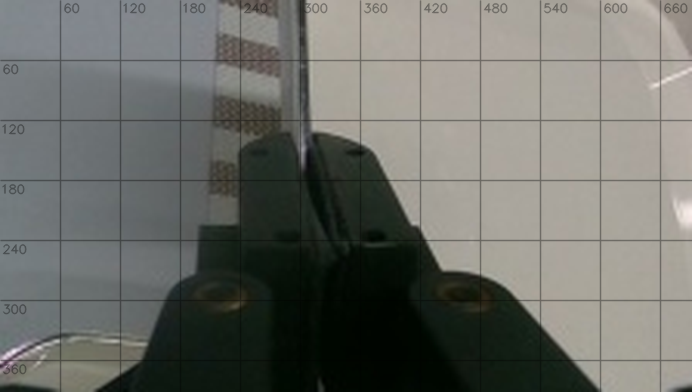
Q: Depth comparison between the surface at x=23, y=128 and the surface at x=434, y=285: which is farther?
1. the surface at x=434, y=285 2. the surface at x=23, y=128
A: 2. the surface at x=23, y=128
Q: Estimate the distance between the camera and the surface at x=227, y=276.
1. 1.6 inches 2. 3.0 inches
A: 2. 3.0 inches
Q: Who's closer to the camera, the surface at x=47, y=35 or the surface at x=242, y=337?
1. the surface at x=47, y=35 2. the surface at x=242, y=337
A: 2. the surface at x=242, y=337
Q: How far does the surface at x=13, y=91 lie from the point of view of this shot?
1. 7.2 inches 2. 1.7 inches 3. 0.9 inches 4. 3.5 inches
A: 1. 7.2 inches
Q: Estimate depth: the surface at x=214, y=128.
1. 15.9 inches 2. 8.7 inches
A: 2. 8.7 inches
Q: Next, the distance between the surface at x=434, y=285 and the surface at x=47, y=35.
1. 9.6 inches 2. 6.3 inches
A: 2. 6.3 inches
